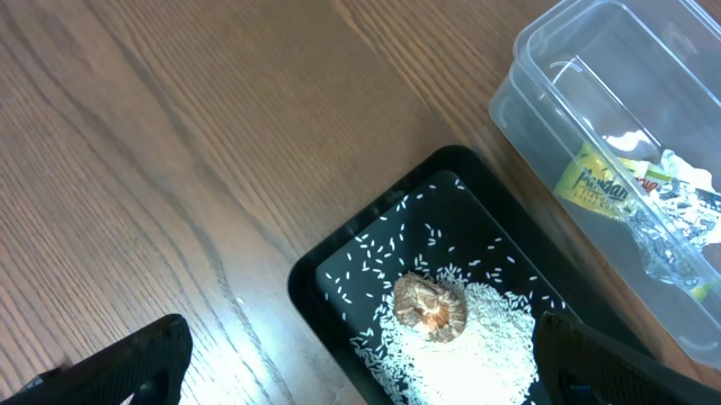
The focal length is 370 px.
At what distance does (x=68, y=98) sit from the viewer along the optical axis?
349 millimetres

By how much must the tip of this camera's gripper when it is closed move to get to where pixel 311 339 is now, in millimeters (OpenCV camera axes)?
(-43, 82, 214)

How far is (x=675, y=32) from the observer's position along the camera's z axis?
277mm

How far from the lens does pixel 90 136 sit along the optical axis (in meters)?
0.342

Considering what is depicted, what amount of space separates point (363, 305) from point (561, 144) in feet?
0.665

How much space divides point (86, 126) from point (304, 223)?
0.230 metres

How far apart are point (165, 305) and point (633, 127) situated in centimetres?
45.7

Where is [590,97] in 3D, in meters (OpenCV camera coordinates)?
(0.220, -0.102, 0.350)

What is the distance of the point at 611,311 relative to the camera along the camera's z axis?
0.291m

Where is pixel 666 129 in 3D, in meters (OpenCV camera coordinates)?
(0.273, -0.066, 0.326)

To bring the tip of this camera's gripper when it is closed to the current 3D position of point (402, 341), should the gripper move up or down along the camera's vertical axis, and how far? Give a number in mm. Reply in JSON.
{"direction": "down", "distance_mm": 83}

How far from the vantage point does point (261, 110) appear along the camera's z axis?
347 mm

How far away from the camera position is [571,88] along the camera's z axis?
35.2 centimetres

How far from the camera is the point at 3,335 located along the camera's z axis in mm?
307

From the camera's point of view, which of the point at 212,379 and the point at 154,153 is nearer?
the point at 212,379

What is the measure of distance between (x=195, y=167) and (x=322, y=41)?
0.174 m

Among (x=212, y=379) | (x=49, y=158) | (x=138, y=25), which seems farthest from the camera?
(x=138, y=25)

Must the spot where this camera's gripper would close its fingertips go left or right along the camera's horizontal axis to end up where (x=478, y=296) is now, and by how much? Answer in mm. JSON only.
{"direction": "right", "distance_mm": 100}

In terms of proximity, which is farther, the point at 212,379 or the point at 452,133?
the point at 452,133

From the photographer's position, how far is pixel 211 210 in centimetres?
32.8

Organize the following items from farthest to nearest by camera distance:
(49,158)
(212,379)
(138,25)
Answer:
(138,25) > (49,158) > (212,379)

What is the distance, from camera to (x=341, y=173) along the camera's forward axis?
1.103 ft

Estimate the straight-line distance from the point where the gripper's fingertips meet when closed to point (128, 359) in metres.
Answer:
0.051

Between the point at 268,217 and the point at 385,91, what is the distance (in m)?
0.163

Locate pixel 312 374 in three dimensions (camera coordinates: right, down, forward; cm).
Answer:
(-4.2, 14.3, 30.5)
